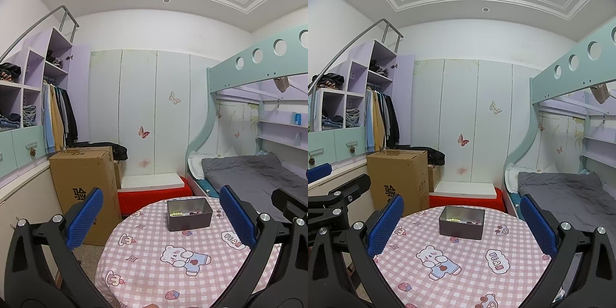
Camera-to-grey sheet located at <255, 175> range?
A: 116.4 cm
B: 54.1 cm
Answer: A
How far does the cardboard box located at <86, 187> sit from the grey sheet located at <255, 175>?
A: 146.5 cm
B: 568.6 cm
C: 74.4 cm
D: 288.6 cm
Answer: A
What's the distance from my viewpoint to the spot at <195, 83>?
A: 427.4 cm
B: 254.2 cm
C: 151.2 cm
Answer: C
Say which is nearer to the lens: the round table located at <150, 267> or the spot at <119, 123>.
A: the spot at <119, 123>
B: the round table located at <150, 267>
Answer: B
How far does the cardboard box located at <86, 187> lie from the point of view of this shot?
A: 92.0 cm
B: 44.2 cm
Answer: A
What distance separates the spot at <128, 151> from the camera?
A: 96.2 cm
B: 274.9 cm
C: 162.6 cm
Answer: C
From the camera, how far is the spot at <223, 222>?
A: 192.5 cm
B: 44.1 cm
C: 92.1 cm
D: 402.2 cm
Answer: B
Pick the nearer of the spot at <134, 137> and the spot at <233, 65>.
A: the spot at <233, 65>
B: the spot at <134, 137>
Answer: A
